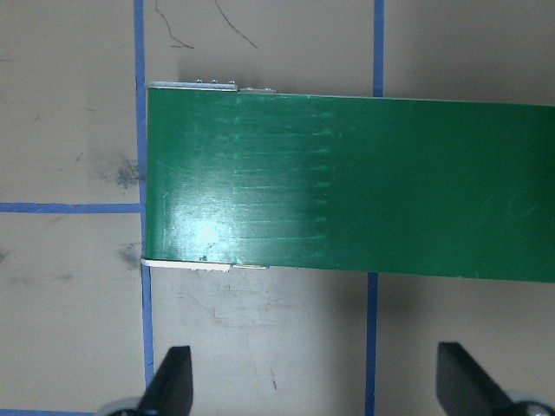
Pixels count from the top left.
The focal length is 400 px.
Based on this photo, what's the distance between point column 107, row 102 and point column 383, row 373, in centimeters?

around 40.9 cm

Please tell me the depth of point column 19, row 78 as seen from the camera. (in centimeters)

around 42.0 cm

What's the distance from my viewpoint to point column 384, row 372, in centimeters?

around 43.0 cm

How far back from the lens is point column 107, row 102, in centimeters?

around 41.8 cm

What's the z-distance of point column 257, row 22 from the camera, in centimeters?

around 40.5 cm

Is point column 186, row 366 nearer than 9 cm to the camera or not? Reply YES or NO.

NO

